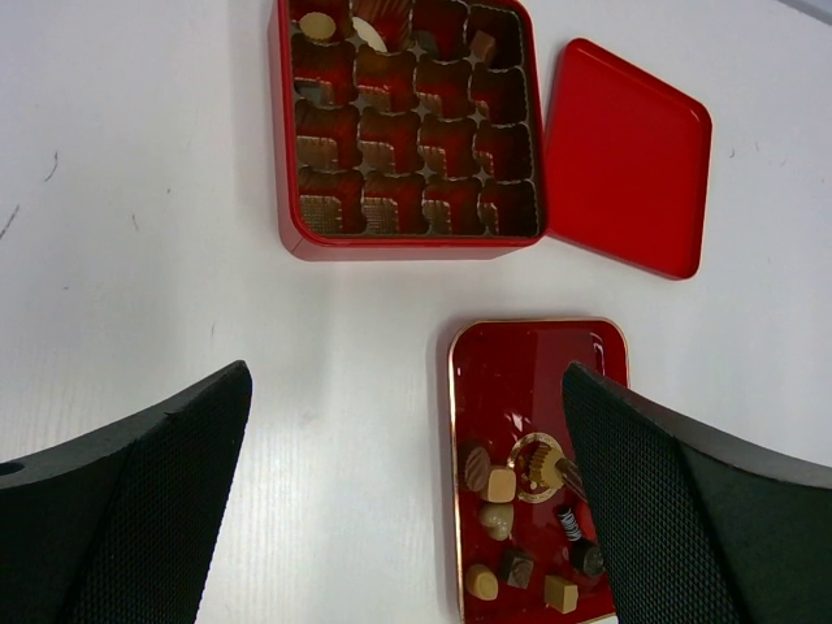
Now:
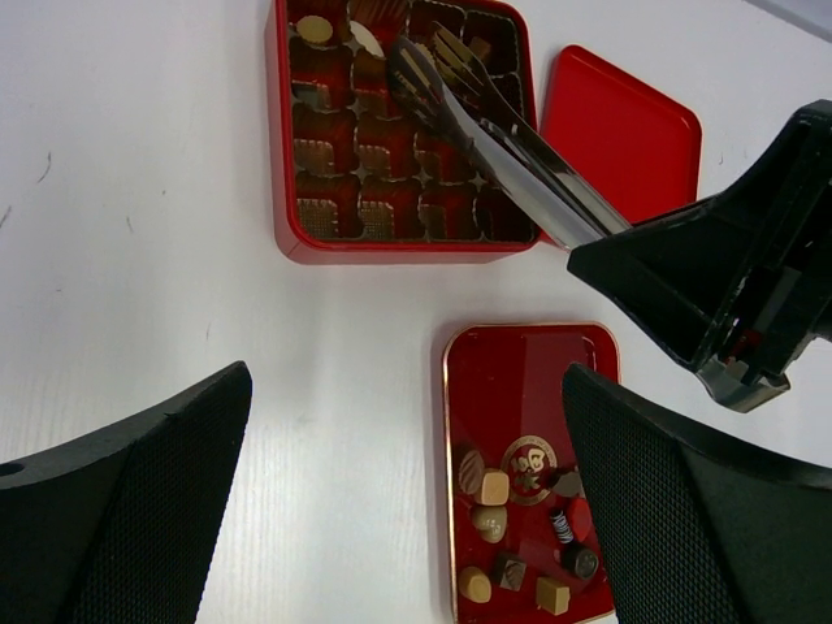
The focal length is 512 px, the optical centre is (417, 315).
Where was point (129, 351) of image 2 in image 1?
[135, 348]
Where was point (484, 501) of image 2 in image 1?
[490, 498]
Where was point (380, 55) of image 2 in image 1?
[383, 50]
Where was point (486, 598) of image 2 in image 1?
[493, 596]
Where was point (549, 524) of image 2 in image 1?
[557, 522]
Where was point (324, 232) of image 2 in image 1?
[328, 228]
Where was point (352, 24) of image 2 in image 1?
[355, 20]
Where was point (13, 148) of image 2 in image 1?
[20, 148]
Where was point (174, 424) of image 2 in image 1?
on the gripper
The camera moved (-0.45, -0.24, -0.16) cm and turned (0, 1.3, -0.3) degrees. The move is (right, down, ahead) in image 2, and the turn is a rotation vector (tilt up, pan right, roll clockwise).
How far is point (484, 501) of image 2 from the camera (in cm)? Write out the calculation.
Match in image 1: (490, 498)
Lens distortion: small
Without the rotation = (490, 498) rotated by (0, -1.3, 0.3) degrees = (477, 498)
Disparity in x = 477 − 484 = -7 px, too small to triangulate
Depth by eye ≈ 38.1 cm
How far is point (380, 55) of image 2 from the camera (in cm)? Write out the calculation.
Match in image 1: (383, 50)
Lens distortion: small
Without the rotation = (383, 50) rotated by (0, -1.3, 0.3) degrees = (373, 49)
Disparity in x = 373 − 380 = -7 px, too small to triangulate
Depth by eye ≈ 36.3 cm
